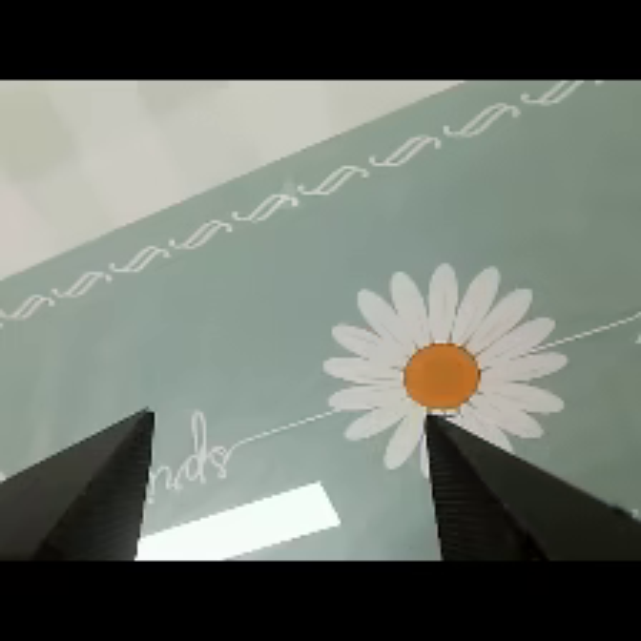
[request] how far away is the surface at column 407, row 399 from the camera in this shot
[reply] 0.358 m
[request] how far away is the surface at column 273, row 539 from the camera in this shot
[reply] 0.402 m
[request] how far away is the surface at column 613, row 361 from the camera in this shot
[reply] 0.338 m
